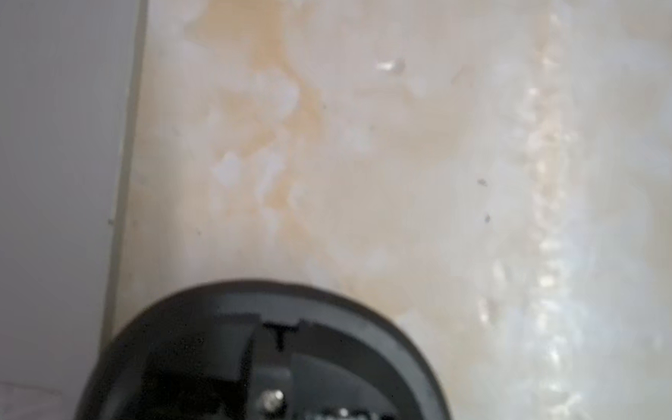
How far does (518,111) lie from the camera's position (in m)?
0.108

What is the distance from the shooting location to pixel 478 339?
0.332 ft

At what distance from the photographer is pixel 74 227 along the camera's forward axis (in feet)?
0.311

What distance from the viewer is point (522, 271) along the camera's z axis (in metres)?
0.103

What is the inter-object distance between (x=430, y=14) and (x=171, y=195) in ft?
0.201

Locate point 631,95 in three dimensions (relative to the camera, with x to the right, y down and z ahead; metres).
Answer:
(0.054, -0.019, 0.109)

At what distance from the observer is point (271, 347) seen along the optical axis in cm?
7.0

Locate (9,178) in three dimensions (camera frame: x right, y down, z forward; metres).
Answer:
(-0.065, -0.006, 0.096)

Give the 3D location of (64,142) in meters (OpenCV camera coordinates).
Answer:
(-0.054, -0.012, 0.097)

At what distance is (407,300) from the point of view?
0.102m

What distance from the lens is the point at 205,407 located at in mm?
71

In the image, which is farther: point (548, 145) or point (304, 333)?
point (548, 145)

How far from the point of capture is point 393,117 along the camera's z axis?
108mm

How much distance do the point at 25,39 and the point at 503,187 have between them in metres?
0.097

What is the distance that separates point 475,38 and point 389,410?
7.1cm

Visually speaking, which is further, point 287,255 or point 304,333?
point 287,255

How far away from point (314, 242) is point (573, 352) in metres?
0.053

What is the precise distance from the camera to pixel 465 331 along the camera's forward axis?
0.101 m

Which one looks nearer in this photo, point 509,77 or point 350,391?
point 350,391
